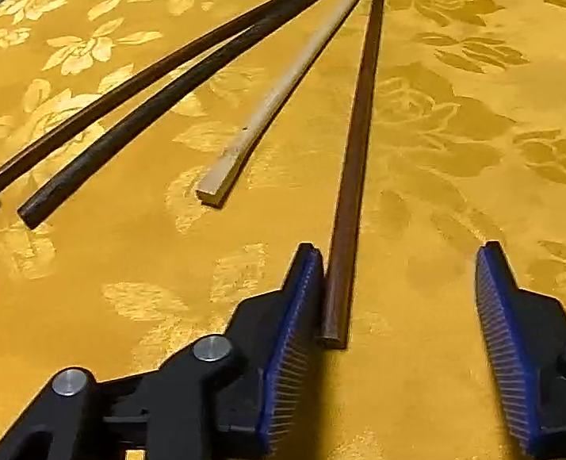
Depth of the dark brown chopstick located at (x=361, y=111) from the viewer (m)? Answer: Approx. 0.175 m
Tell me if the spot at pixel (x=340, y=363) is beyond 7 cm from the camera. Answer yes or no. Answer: Yes
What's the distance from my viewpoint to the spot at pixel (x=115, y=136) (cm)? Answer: Approx. 18.1 cm
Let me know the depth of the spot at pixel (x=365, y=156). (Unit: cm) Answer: Approx. 16.1 cm
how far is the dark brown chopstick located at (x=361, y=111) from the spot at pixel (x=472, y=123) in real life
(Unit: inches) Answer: Approx. 1.6 in
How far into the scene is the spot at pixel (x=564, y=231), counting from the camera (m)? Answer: Approx. 0.129 m
